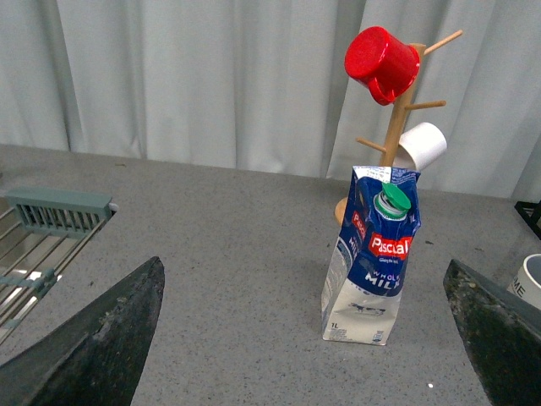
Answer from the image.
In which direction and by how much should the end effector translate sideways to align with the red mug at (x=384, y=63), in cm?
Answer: right by 12.6
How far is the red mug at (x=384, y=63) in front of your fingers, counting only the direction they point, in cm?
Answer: 35.4
